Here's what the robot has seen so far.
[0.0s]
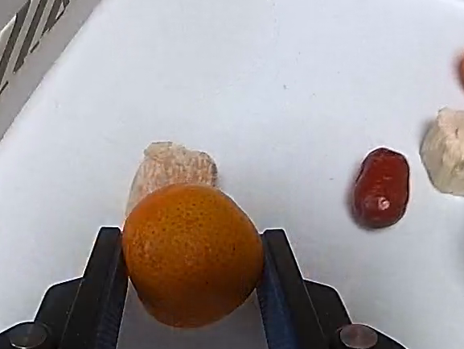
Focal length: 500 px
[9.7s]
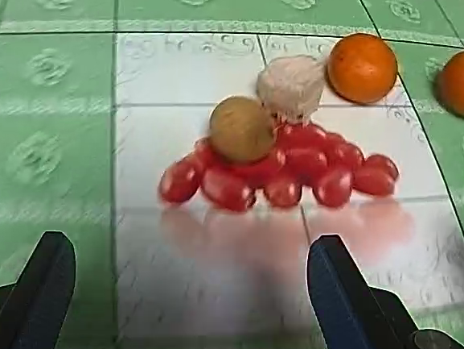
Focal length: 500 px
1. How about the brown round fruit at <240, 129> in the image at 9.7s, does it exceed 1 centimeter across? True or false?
true
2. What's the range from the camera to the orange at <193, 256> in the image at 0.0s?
About 10.0 centimeters.
